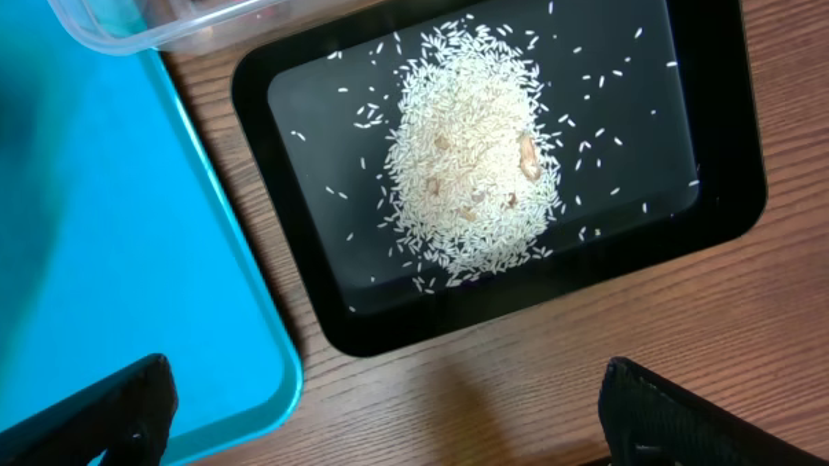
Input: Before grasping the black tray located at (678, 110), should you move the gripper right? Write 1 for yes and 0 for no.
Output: 1
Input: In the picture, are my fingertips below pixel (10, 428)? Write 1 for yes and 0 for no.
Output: 0.
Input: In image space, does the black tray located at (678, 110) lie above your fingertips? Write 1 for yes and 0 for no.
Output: 1.
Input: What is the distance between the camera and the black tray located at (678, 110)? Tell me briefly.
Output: Its depth is about 28.0 cm.
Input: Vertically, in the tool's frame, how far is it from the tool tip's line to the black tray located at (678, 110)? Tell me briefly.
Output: Looks like 1.6 cm up.
